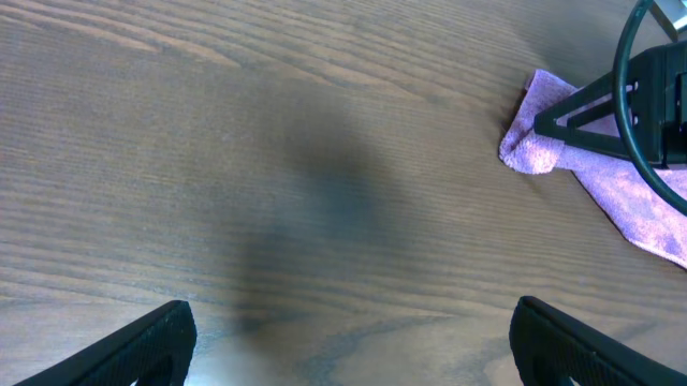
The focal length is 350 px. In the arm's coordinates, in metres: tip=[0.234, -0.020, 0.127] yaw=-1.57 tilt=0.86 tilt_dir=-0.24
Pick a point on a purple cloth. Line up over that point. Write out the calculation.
Purple cloth: at (649, 223)
Spot straight below the gripper: (284, 321)
Gap right in the image ≈ 0.331 m
Gap up in the image ≈ 0.091 m
Image right, in the arm's axes = (cos(yaw), sin(yaw)) = (cos(-1.57), sin(-1.57)) = (0.001, -1.000)
Image up, in the arm's axes = (-sin(yaw), cos(yaw)) = (1.000, 0.001)
Move = gap right × image right + gap up × image up = 0.331 × (0.001, -1.000) + 0.091 × (1.000, 0.001) = (0.091, -0.331) m
Target = tip + move = (0.234, -0.020) + (0.091, -0.331) = (0.325, -0.351) m
Length of the move = √(0.091² + (-0.331)²) = 0.343 m
Lined up to begin with (within 0.02 m)? 0.343 ≥ 0.02, so no
